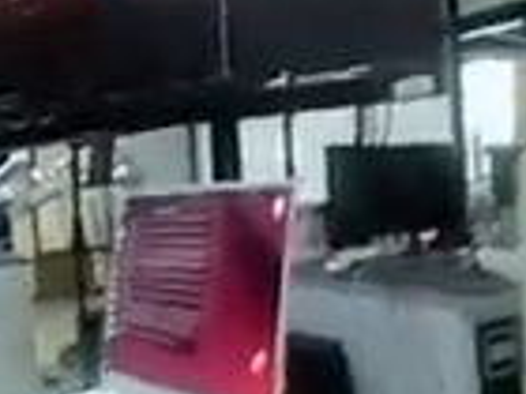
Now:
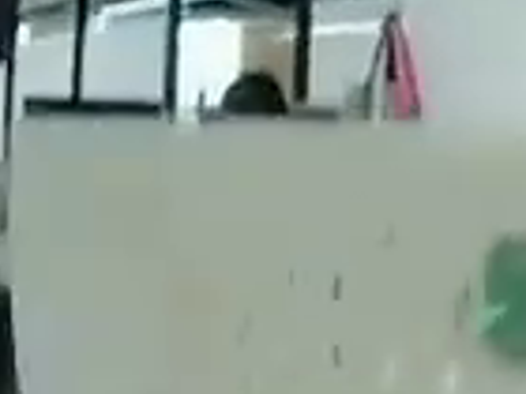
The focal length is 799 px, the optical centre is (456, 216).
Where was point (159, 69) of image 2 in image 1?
[447, 113]
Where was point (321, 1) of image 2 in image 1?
out of view
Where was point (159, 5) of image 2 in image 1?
hidden
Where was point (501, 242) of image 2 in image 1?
out of view
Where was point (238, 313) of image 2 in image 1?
out of view
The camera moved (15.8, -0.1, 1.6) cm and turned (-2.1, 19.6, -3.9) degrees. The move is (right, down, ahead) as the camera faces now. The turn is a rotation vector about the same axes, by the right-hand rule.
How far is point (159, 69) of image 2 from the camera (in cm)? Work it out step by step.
In image 1: (447, 113)
Lens distortion: too large to triangulate
Depth ≈ 483.8 cm
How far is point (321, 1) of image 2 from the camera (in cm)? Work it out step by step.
In image 1: out of view, so can't triangulate
Depth ≈ 416.0 cm
